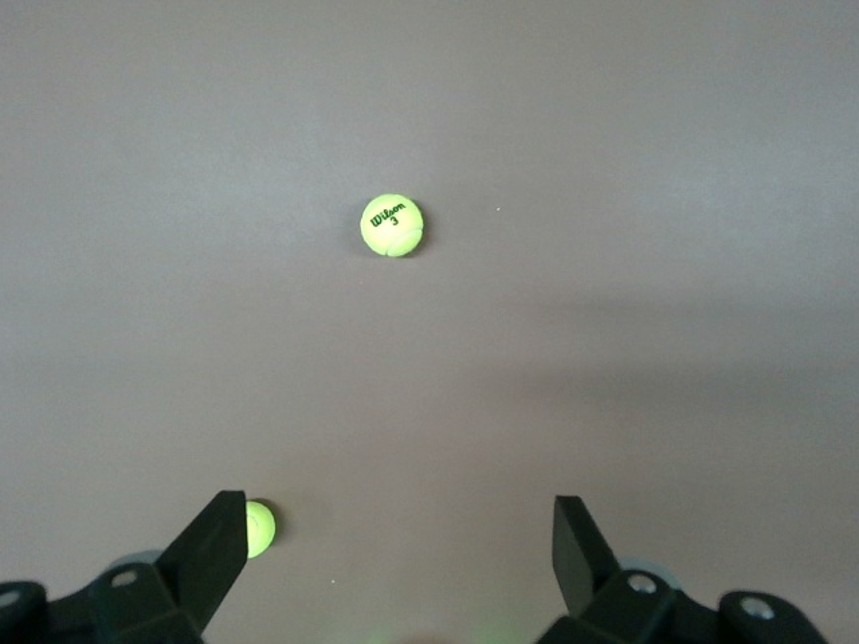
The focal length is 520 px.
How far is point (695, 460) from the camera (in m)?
0.640
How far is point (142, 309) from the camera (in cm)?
63.5
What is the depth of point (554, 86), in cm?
57.4
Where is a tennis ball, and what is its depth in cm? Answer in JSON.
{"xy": [392, 222], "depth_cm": 55.2}
